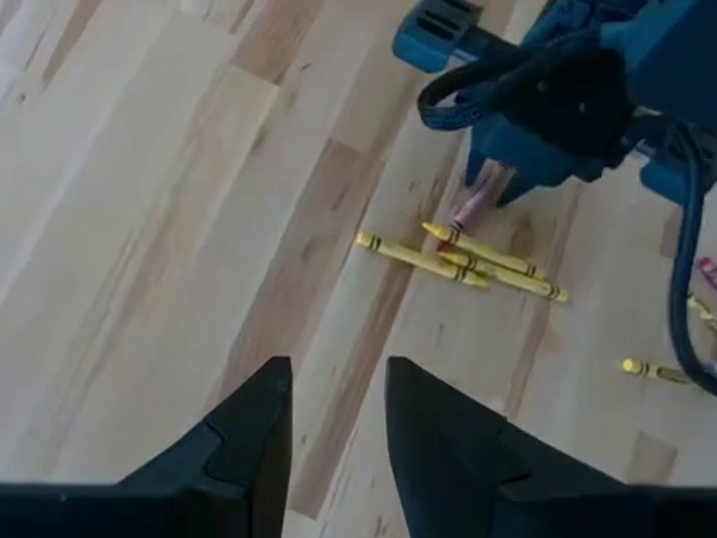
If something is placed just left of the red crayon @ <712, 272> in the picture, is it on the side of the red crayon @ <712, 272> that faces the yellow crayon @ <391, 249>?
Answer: yes
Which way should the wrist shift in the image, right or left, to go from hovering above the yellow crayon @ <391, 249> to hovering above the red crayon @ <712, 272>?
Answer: right
